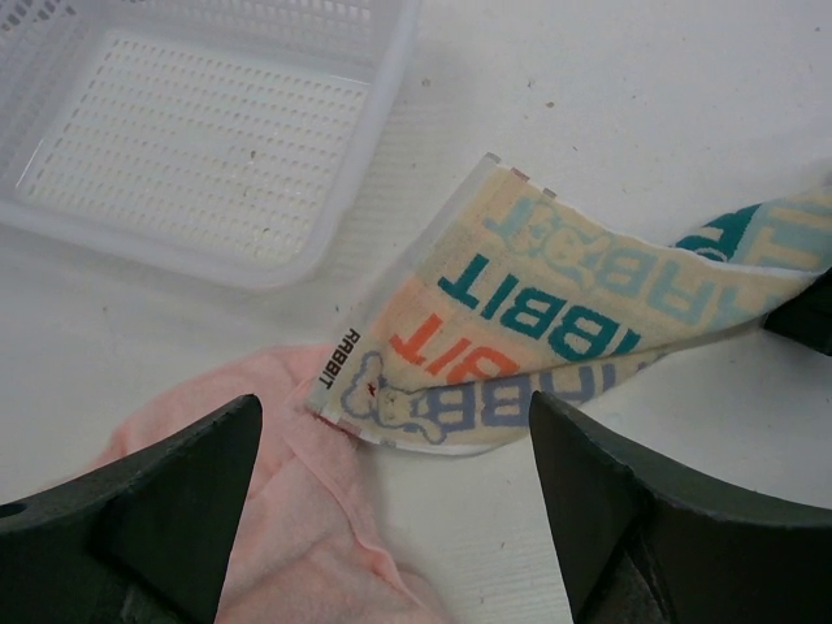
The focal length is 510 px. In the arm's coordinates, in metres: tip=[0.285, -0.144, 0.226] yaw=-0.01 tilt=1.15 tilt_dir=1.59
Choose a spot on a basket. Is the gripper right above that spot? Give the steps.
Basket: pixel (195, 137)
Spot straight below the gripper: (429, 443)
Error right in the picture ≈ -0.200 m
Error up in the picture ≈ 0.254 m
Picture right, in the arm's axes = (cos(yaw), sin(yaw)) = (cos(-0.01), sin(-0.01)) = (1.000, -0.010)
Picture up, in the arm's axes = (-sin(yaw), cos(yaw)) = (0.010, 1.000)
Move = error right · picture right + error up · picture up = -0.200 · (1.000, -0.010) + 0.254 · (0.010, 1.000) = (-0.197, 0.256) m
Target = tip + move = (0.285, -0.144) + (-0.197, 0.256) = (0.088, 0.112) m
Distance to move = √((-0.197)² + 0.256²) = 0.323 m
Lined up (within 0.02 m)? 0.323 ≥ 0.02, so no
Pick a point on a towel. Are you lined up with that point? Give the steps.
Towel: pixel (518, 298)
Spot straight below the gripper: (429, 443)
Error right in the picture ≈ 0.067 m
Error up in the picture ≈ 0.104 m
Picture right, in the arm's axes = (cos(yaw), sin(yaw)) = (cos(-0.01), sin(-0.01)) = (1.000, -0.010)
Picture up, in the arm's axes = (-sin(yaw), cos(yaw)) = (0.010, 1.000)
Move = error right · picture right + error up · picture up = 0.067 · (1.000, -0.010) + 0.104 · (0.010, 1.000) = (0.068, 0.103) m
Target = tip + move = (0.285, -0.144) + (0.068, 0.103) = (0.353, -0.041) m
Distance to move = √(0.068² + 0.103²) = 0.123 m
Lined up (within 0.02 m)? 0.123 ≥ 0.02, so no
